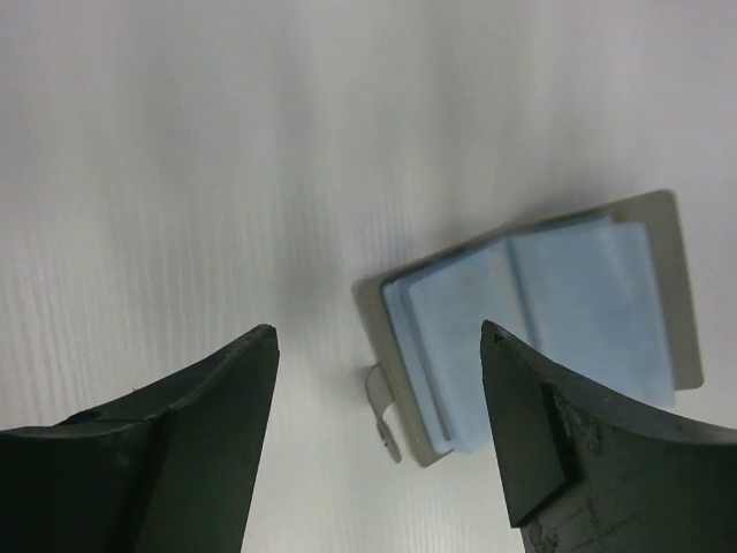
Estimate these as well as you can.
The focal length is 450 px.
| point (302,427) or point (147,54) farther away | Point (302,427). |
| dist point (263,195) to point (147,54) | 0.07 m. |
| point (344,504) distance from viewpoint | 0.23 m. |
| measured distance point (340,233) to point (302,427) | 0.10 m. |
